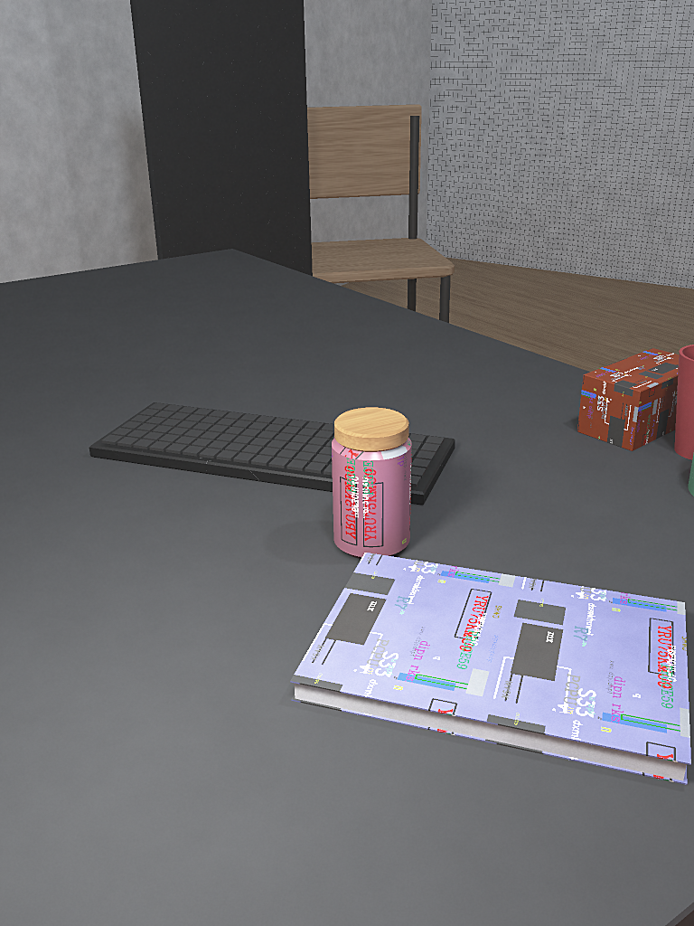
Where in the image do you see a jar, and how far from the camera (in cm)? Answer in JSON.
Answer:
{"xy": [371, 482], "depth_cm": 68.3}

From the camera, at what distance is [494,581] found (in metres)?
0.660

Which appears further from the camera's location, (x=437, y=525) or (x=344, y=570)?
(x=437, y=525)

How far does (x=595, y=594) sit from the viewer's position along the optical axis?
64.2 centimetres

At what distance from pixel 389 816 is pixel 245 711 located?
12.3cm

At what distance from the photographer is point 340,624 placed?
61.4 cm

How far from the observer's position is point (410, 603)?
63.6 cm

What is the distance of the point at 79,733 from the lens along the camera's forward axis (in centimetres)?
54.2

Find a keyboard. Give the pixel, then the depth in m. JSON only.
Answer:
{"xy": [251, 448], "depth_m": 0.885}

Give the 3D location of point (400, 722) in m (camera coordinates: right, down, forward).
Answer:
(0.034, 0.162, 0.546)

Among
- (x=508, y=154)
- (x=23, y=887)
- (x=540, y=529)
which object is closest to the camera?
(x=23, y=887)

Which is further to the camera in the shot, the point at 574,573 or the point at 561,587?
the point at 574,573

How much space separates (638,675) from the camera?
0.559m

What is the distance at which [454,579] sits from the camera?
26.13 inches

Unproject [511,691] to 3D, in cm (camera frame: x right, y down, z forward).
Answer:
(10.4, 14.3, 54.8)

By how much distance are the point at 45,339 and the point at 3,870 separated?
96.0cm

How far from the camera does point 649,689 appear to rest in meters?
0.547

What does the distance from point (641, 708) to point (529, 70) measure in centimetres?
402.8

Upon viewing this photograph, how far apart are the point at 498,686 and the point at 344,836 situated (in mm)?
141
